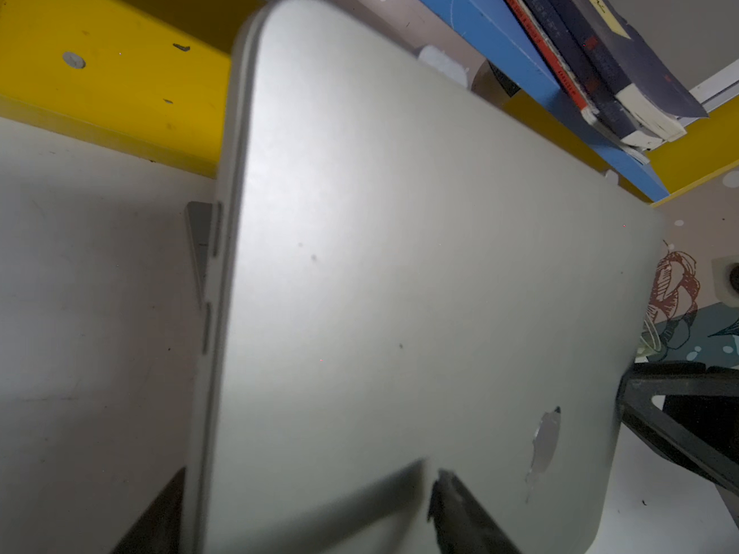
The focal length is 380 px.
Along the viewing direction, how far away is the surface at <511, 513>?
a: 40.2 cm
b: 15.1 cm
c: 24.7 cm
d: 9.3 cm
b

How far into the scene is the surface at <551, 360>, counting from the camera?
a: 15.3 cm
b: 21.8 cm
a

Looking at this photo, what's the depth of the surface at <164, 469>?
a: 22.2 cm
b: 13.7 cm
b

